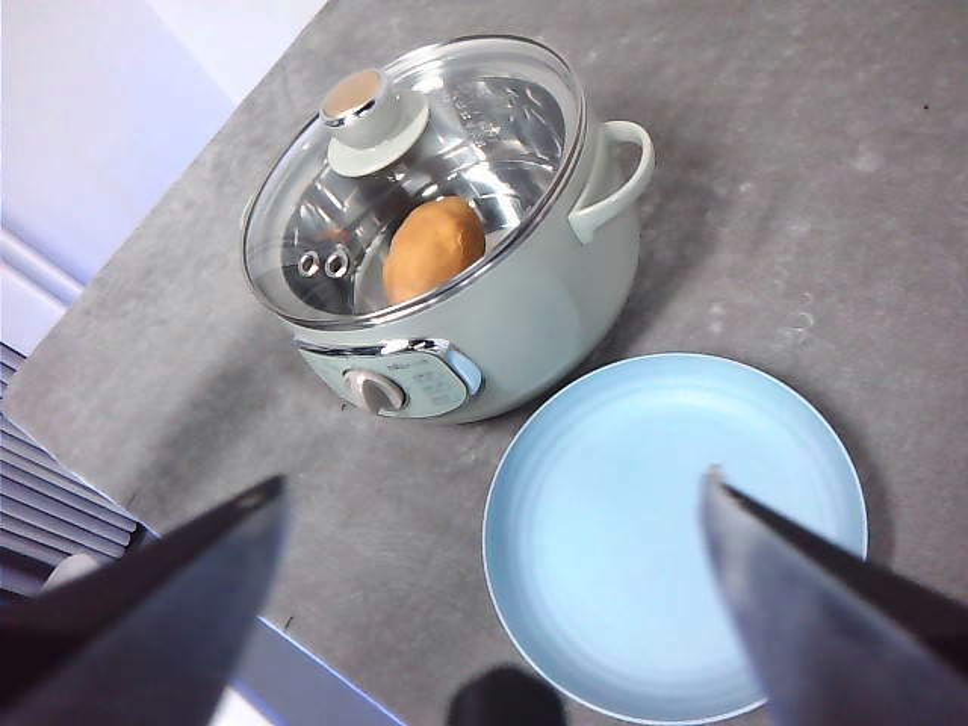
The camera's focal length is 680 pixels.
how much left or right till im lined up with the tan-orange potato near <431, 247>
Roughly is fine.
left: 4 centimetres
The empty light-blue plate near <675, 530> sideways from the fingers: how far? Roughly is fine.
right: 10 centimetres
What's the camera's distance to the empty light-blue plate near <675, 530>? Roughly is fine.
37 centimetres
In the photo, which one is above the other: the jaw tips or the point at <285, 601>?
the jaw tips
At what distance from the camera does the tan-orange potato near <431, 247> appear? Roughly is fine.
43 centimetres
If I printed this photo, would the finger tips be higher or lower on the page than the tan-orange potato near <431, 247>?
lower
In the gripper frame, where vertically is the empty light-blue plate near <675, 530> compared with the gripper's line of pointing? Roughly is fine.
down: 15 centimetres
